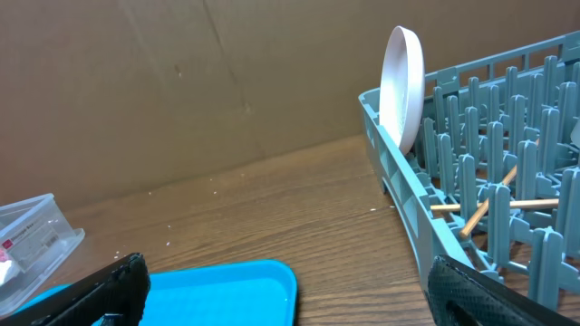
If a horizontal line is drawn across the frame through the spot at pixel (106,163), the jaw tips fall below it.
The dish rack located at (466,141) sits 38.3 centimeters from the gripper's fingertips.
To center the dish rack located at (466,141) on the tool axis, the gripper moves 23.6 centimeters to the right and 6.6 centimeters down.
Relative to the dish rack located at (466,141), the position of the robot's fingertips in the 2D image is lower.
